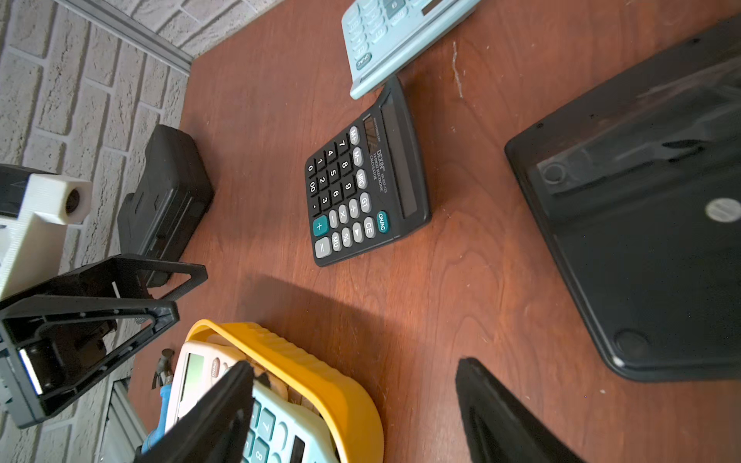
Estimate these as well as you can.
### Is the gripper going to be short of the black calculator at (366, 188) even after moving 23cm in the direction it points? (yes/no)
No.

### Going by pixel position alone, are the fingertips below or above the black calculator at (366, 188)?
In the frame, the fingertips are below the black calculator at (366, 188).

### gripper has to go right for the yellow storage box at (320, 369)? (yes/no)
No.

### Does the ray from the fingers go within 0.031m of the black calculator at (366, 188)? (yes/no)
Yes.

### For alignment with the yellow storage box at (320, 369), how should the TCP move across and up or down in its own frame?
Move the gripper 1.4in to the left and 4.7in down.

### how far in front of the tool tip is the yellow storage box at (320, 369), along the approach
Estimated 3.6in.

